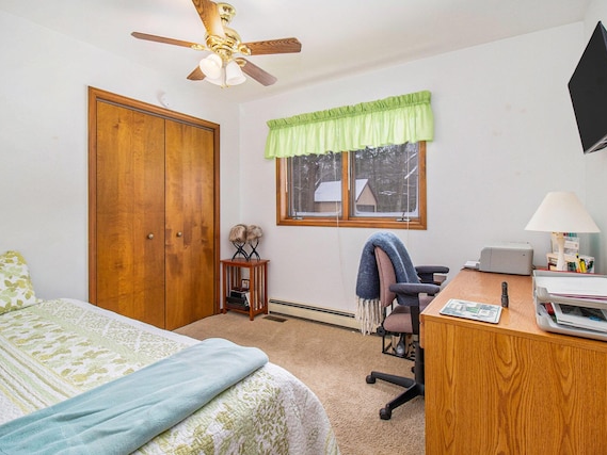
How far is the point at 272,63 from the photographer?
2.78 meters

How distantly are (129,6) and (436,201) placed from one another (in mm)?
2677

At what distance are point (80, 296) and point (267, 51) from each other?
7.53ft

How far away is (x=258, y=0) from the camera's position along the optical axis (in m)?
1.95

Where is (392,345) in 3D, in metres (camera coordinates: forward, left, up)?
(2.67, -0.76, -1.01)

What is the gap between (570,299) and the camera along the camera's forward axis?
3.48 feet

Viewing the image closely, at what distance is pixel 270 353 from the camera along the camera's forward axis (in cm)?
262

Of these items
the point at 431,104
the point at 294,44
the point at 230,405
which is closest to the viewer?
the point at 230,405

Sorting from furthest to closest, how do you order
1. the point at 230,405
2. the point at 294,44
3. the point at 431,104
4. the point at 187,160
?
the point at 187,160 → the point at 431,104 → the point at 294,44 → the point at 230,405

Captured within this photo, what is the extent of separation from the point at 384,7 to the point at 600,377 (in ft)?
7.28

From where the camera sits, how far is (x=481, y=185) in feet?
8.36

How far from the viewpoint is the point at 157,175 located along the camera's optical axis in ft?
9.70

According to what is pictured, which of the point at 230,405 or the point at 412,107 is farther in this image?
the point at 412,107

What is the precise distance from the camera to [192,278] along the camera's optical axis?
10.9 ft

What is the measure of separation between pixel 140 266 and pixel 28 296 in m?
0.93

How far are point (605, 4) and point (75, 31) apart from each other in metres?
3.44

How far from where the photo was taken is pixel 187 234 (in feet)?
10.7

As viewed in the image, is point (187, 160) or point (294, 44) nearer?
point (294, 44)

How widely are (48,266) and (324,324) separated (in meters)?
2.41

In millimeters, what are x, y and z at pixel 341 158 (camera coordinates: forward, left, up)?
(3230, -399, 718)

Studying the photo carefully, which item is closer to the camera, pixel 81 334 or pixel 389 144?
pixel 81 334

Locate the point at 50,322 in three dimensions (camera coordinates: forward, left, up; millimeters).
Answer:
(1689, 1361, -512)

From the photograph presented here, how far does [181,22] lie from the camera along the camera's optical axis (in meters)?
2.19
